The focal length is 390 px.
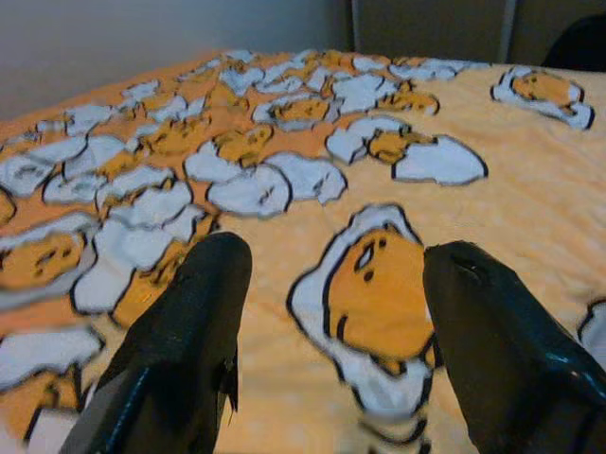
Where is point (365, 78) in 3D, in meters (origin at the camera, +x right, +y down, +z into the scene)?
(0.132, -0.310, 0.800)

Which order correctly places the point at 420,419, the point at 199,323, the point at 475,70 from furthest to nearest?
the point at 475,70, the point at 420,419, the point at 199,323

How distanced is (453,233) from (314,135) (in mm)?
309

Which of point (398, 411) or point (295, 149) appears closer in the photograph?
point (398, 411)

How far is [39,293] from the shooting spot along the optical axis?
42.8 cm

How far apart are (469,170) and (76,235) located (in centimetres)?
50.4

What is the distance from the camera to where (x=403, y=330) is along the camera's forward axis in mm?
309

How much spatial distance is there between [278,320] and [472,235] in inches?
8.17

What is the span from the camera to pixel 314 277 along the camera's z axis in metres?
0.369

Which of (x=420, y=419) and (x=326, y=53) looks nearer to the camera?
(x=420, y=419)

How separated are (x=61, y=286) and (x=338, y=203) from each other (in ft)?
1.069

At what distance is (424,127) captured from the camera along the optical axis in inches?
22.85

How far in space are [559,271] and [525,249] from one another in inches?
1.34

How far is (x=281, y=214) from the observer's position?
1.507 feet

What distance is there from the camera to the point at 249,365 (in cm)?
29.5

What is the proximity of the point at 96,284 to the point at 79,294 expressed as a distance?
0.76 inches

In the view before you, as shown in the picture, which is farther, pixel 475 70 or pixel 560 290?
pixel 475 70

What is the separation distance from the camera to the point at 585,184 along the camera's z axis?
1.340 ft

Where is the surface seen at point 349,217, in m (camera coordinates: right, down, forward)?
(0.054, -0.012, 0.432)

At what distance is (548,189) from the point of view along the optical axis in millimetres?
415

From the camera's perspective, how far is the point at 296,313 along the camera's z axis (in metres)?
0.340

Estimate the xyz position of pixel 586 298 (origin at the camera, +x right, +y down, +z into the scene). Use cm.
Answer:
(23.5, 5.8, 31.5)

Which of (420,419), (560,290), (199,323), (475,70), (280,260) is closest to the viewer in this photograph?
(199,323)
